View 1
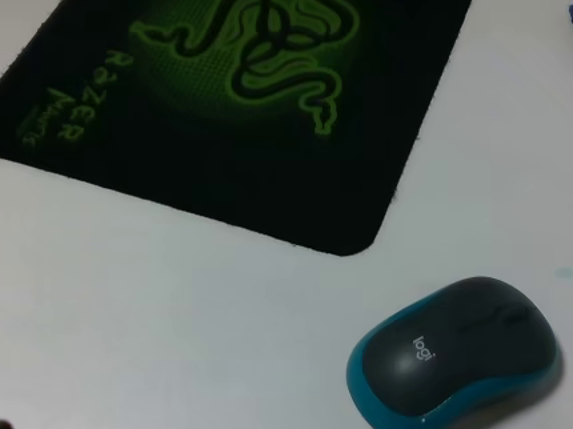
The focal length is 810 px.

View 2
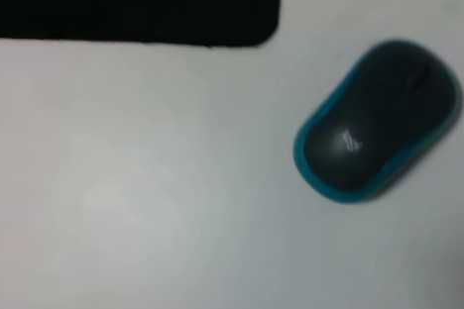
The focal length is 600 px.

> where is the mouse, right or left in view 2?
Right.
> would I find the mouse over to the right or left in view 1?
Right.
